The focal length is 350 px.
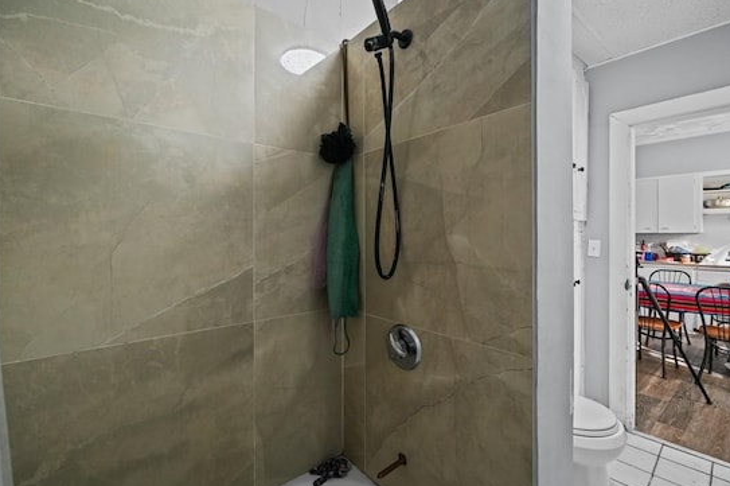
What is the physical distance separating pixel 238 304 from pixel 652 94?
263cm

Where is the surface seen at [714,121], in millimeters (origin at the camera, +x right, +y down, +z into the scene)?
(3937, -1368, 4052)

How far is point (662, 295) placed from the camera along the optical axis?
364 centimetres

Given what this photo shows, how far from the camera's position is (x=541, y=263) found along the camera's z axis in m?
0.83

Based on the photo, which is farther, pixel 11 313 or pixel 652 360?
pixel 652 360

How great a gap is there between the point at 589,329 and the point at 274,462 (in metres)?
2.15

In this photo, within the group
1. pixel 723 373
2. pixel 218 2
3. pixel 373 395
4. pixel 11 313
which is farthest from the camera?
pixel 723 373

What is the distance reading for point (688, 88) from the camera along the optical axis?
2.04 meters

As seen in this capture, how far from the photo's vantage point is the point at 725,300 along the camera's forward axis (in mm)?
3256

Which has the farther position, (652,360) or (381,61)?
(652,360)

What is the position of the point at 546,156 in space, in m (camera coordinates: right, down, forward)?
(0.42, -0.20, 0.83)

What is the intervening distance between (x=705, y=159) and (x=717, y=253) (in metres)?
1.25

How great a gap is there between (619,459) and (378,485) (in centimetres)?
173

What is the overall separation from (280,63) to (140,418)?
1.13 m

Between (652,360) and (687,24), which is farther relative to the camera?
(652,360)

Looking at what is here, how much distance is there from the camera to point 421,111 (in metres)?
1.08

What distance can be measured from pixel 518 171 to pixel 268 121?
0.77 m

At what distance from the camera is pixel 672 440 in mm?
2302

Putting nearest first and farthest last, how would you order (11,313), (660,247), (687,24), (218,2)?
1. (11,313)
2. (218,2)
3. (687,24)
4. (660,247)

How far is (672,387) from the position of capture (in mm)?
3101

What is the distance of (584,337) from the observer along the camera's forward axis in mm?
2405

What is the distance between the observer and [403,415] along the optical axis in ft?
3.81

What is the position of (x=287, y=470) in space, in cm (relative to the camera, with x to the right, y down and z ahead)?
(-27, 79, 123)
